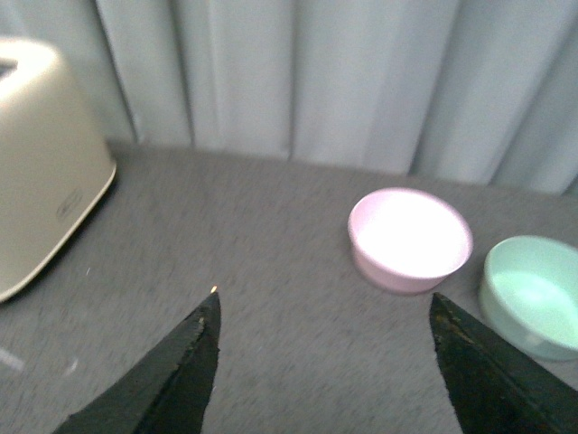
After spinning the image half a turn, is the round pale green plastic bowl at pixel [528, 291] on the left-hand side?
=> Yes.
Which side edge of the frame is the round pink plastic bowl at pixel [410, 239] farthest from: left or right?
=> Left.
